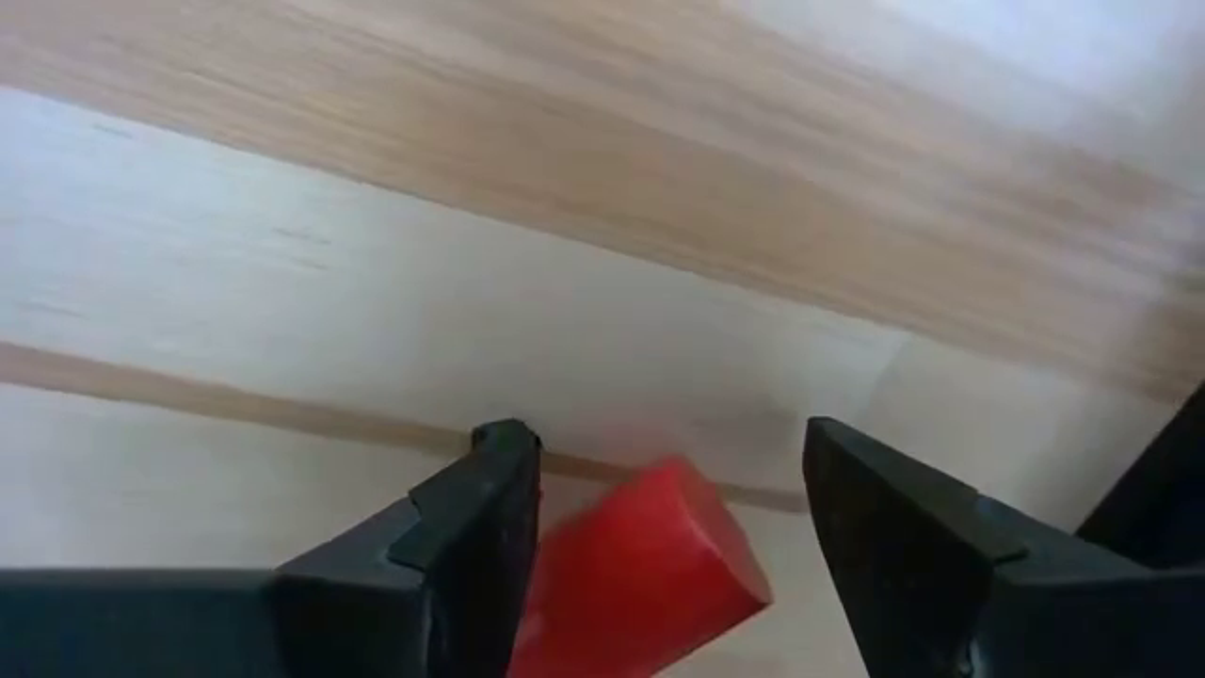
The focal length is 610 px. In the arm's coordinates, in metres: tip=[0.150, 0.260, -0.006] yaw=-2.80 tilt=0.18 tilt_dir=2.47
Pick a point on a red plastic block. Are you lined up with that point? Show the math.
Red plastic block: at (641, 567)
Where the gripper would land: (667, 439)
Error right in the picture: about -0.008 m
Error up in the picture: about -0.008 m
Picture right, in the arm's axes = (cos(yaw), sin(yaw)) = (cos(-2.80), sin(-2.80)) = (-0.942, -0.335)
Picture up, in the arm's axes = (-sin(yaw), cos(yaw)) = (0.335, -0.942)
Move = error right * picture right + error up * picture up = -0.008 * (-0.942, -0.335) + (-0.008) * (0.335, -0.942) = (0.005, 0.010) m
Target = tip + move = (0.150, 0.260) + (0.005, 0.010) = (0.155, 0.270) m
Length of the move = sqrt(0.005^2 + 0.010^2) = 0.011 m
Lined up (within 0.02 m)? 0.011 < 0.02, so yes
